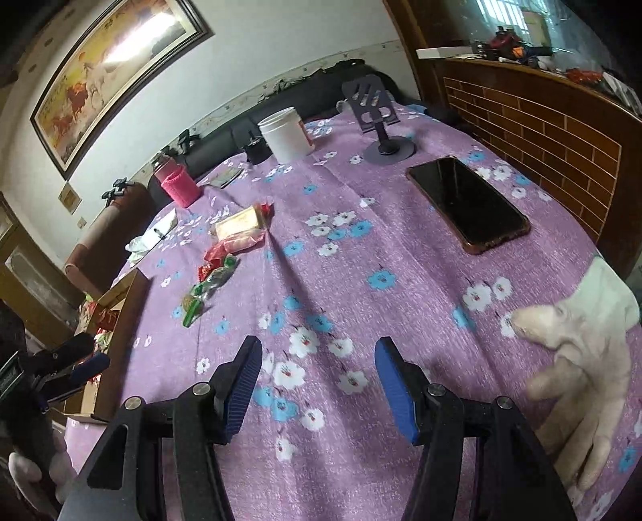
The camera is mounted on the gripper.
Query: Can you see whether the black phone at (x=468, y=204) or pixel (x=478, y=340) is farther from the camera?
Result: The black phone at (x=468, y=204).
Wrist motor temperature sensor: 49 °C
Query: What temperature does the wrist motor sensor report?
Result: The wrist motor sensor reports a temperature of 49 °C.
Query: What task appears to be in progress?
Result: It appears that small packaged items on the table are being sorted or collected with grippers, possibly into the box at the side.
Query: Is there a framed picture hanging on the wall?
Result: Yes, a framed picture hangs on the wall.
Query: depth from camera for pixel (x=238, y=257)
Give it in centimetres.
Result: The camera is 32.2 centimeters from pixel (x=238, y=257).
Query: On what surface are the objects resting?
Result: A table with a purple floral tablecloth
